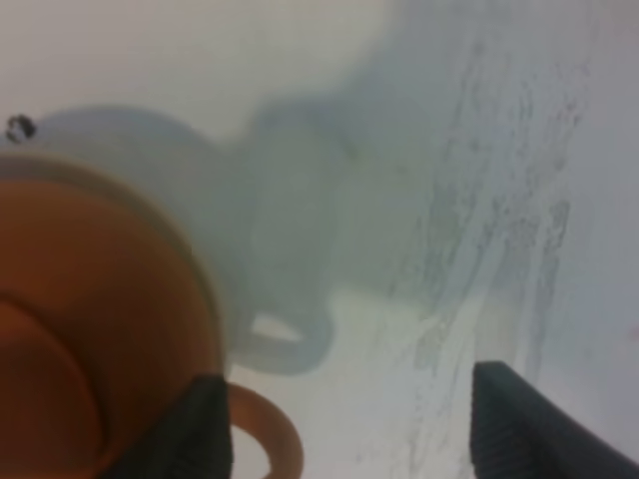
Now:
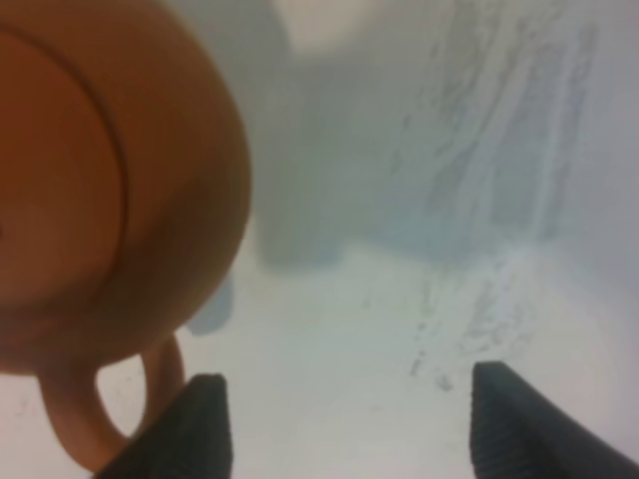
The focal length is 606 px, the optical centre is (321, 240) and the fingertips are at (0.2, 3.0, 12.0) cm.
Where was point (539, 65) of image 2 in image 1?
[515, 237]
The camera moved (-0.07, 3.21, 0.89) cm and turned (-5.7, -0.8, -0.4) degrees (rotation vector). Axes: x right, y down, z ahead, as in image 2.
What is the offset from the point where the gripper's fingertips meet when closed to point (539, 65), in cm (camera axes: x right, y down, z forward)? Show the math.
Match in image 1: (515, 237)
Lens distortion: small
With the camera's turn undone = (515, 237) rotated by (5.7, 0.8, 0.4) degrees = (526, 178)
Disparity in y = 178 − 65 = 113 px
Pixels from centre = 178 − 240 = -62 px
Depth = (focal length × move down − pixels from centre × move ahead) / disparity = (606 × 3.21 − (-62) × 0.89) / 113 = (1945.26 − (-55.18)) / 113 = 2000.44 / 113 = 17.7 cm
Right of the camera = (x − centre x) × depth / focal length = (539 − 321) × 17.7 / 606 = 6.4 cm
Down from the camera = (y − centre y) × depth / focal length = (65 − 240) × 17.7 / 606 = -5.1 cm
Offset = (right, down, depth) − fingertips = (6.4, -5.1, 17.7) − (0.2, 3.0, 12.0) = (6.2, -8.1, 5.7) cm
Is that point where the fingertips would close? no
